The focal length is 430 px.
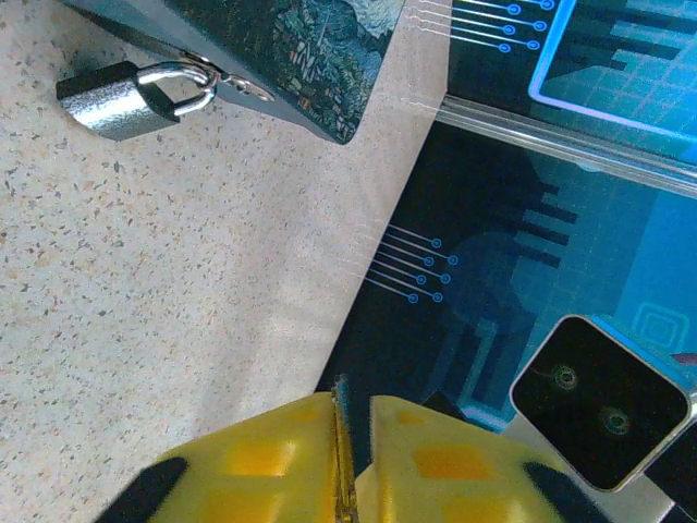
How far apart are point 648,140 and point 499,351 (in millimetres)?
428

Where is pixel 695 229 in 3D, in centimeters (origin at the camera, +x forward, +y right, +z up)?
(71.3, 59.0, 5.4)

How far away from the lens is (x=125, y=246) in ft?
0.677

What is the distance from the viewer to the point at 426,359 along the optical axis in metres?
0.739

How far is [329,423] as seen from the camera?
0.246 ft

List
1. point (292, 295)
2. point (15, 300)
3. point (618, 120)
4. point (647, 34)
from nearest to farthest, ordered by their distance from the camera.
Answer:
point (15, 300), point (292, 295), point (647, 34), point (618, 120)

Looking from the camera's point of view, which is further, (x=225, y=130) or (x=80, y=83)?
(x=225, y=130)

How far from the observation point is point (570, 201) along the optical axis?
760 millimetres

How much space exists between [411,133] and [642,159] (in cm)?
41.6

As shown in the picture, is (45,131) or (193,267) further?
(193,267)

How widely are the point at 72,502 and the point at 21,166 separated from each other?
20.1 cm

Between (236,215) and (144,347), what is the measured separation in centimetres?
10.2

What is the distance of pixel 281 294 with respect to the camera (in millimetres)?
417

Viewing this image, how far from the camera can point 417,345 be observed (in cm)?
74.6

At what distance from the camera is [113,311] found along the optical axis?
0.216 metres

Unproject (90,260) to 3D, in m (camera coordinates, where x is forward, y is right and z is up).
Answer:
(0.191, -0.117, 0.000)

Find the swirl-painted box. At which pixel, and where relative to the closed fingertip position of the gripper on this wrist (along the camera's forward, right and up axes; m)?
(327, 38), offset (0.066, -0.009, 0.118)

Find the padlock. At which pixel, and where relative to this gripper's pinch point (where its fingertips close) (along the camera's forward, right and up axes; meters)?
[120,100], offset (0.055, -0.082, 0.091)

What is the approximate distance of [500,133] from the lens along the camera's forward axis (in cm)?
79.4
